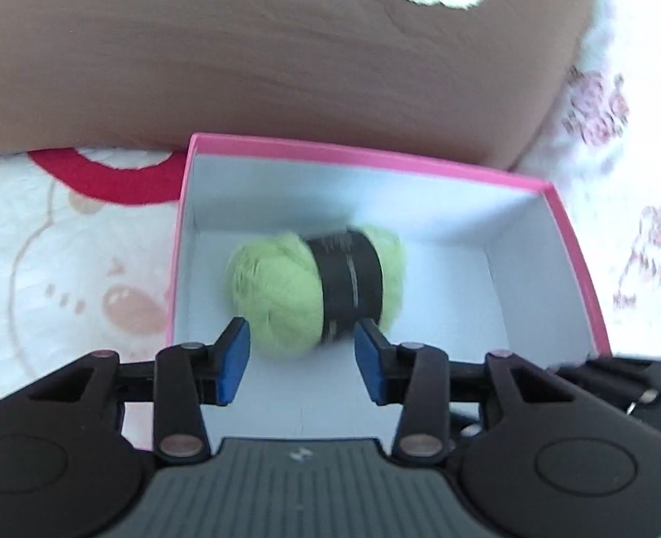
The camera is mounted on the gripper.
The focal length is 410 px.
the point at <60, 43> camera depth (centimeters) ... 22.0
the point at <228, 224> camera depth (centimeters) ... 30.6
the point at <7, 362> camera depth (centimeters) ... 21.5
